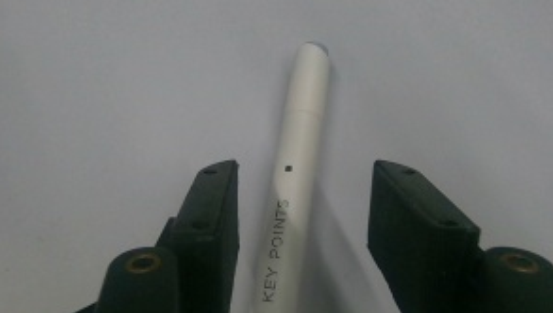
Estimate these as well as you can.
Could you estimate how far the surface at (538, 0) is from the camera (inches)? The surface at (538, 0) sits about 6.5in away.
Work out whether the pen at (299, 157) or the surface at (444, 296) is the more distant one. That's the pen at (299, 157).
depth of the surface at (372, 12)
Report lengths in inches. It's about 6.5in away.
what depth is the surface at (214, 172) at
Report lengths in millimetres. Roughly 94mm from the viewpoint.
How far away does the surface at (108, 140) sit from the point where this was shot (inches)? Approximately 5.6in.
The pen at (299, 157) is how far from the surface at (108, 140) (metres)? It comes to 0.068m.
